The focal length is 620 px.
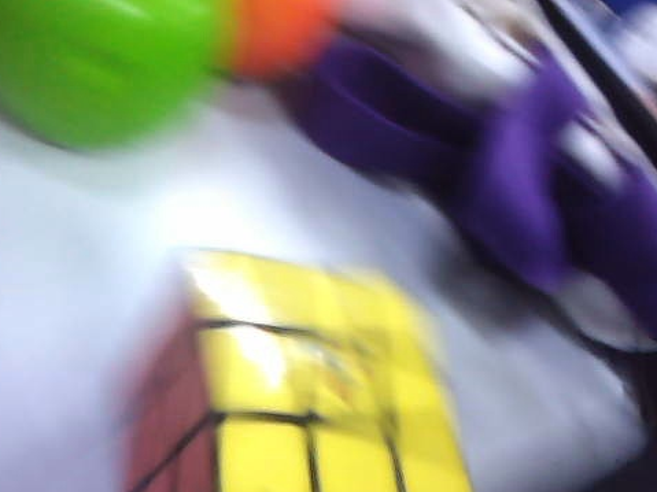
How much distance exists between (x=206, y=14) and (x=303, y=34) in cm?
7.3

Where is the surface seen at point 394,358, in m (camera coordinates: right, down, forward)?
(0.013, 0.023, 0.125)

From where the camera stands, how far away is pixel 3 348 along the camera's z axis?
0.474ft

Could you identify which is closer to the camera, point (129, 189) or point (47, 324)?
point (47, 324)

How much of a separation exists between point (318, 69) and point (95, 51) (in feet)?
0.367

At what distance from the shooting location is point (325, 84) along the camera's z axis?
9.89 inches

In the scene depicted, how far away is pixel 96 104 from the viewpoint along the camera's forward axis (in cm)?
17.6

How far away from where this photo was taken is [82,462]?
139 millimetres

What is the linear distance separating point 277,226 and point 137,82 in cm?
7.0

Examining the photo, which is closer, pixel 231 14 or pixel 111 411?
pixel 111 411

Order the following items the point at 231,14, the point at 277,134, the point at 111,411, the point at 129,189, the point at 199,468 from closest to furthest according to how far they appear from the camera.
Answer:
the point at 199,468 → the point at 111,411 → the point at 129,189 → the point at 231,14 → the point at 277,134

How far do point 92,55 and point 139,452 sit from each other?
0.340ft

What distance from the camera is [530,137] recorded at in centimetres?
23.4

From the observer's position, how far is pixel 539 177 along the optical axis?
0.236 m

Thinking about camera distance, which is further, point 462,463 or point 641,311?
point 641,311

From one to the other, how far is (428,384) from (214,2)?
0.127m

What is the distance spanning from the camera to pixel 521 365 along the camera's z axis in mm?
251

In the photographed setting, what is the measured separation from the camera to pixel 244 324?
0.111m

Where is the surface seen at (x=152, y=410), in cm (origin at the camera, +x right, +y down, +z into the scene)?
(-3.7, 3.5, 13.0)

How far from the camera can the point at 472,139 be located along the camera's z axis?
0.818ft

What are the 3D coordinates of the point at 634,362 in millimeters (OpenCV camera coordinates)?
(139, 53, 291)

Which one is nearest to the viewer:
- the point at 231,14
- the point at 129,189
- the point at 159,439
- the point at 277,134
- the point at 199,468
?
the point at 199,468

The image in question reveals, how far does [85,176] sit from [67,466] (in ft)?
0.293
